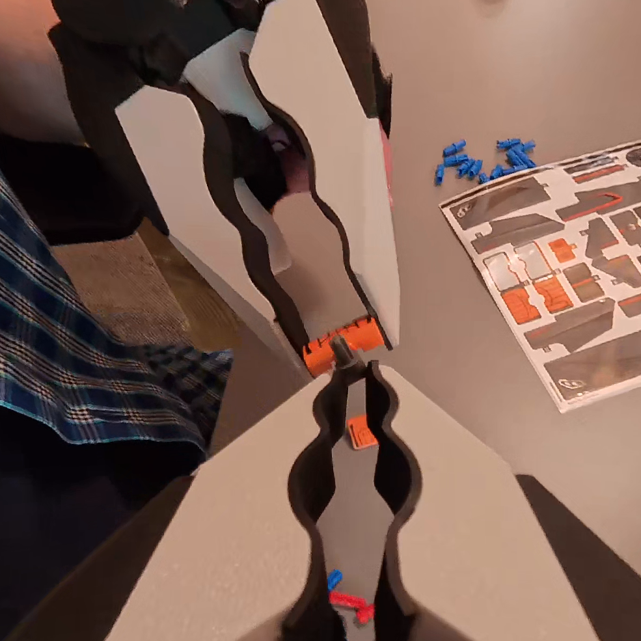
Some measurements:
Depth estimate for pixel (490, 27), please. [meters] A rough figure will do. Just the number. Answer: 0.47
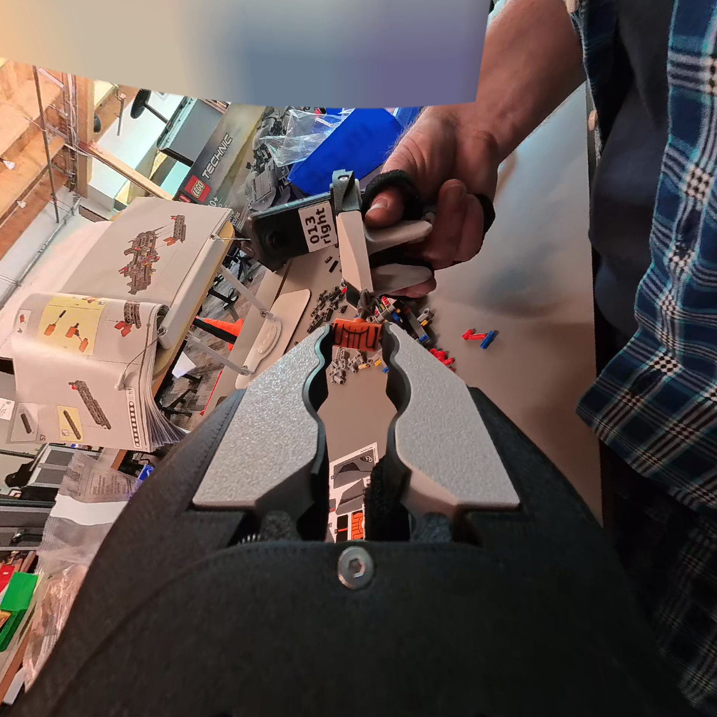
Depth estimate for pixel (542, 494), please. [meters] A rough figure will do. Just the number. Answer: 0.06
